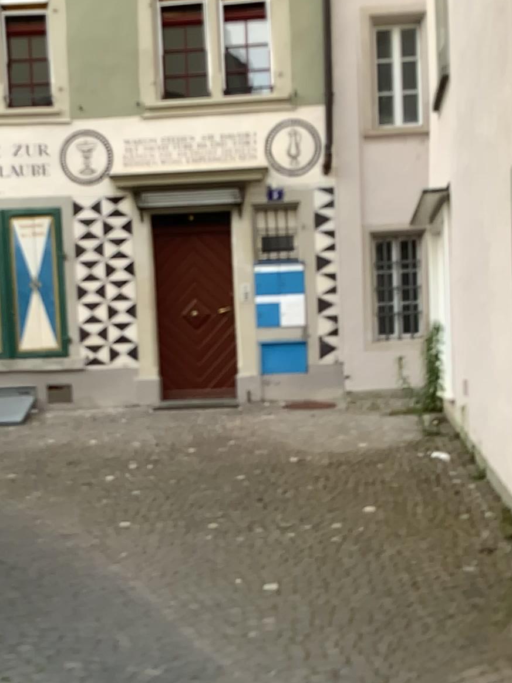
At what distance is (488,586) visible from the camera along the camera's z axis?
4.52m

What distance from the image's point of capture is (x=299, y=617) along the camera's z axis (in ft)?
14.0

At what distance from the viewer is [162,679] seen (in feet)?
11.7

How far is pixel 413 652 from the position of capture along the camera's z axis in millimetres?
3822

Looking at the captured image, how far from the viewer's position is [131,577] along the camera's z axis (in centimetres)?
486

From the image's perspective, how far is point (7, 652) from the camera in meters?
3.74
